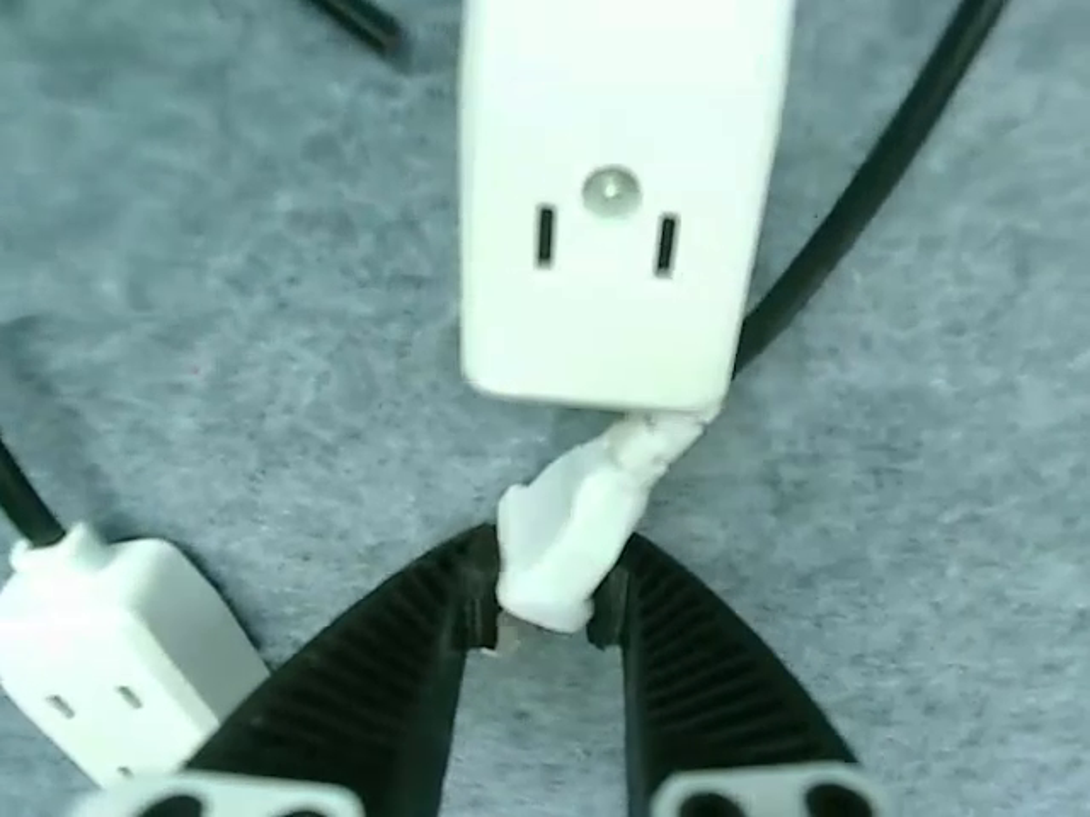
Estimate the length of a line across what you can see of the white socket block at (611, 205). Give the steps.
True size: about 3.0 cm
Endpoints: (460, 205), (763, 205)
Apparent size = 763 - 460 = 303 px
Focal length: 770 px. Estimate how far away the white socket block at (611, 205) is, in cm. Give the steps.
Distance = focal length * true size / apparent size = 770 * 3.0 / 303 = 7.6 cm
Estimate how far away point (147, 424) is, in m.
0.121
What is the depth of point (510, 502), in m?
0.121
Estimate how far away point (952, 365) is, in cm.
10.8
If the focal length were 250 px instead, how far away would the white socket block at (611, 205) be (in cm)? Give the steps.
Distance = focal length * true size / apparent size = 250 * 3.0 / 303 = 2.5 cm
